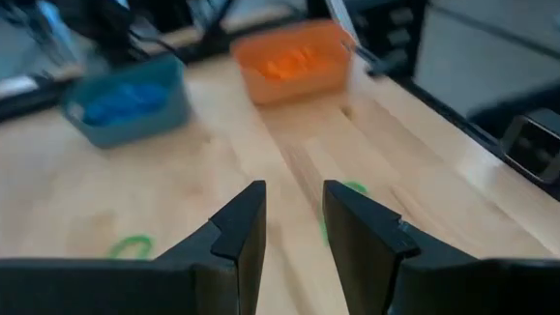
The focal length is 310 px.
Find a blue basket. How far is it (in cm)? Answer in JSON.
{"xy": [161, 71], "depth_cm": 45.2}
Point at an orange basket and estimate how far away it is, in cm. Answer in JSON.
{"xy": [294, 59], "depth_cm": 42.7}
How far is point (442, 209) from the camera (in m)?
0.266
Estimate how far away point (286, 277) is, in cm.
24.6
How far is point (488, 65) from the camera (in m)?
1.757
